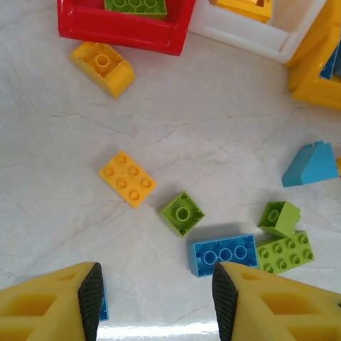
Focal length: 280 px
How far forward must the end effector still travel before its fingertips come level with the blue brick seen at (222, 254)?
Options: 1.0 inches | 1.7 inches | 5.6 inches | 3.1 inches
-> 5.6 inches
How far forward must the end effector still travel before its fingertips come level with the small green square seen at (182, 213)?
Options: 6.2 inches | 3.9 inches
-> 6.2 inches
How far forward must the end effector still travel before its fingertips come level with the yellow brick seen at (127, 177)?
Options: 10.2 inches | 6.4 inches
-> 6.4 inches
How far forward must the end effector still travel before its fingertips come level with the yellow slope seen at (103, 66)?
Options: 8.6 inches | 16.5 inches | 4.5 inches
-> 8.6 inches
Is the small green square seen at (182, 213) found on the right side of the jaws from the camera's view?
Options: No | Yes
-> Yes
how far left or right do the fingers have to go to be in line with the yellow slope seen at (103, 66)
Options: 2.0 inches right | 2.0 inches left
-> 2.0 inches left
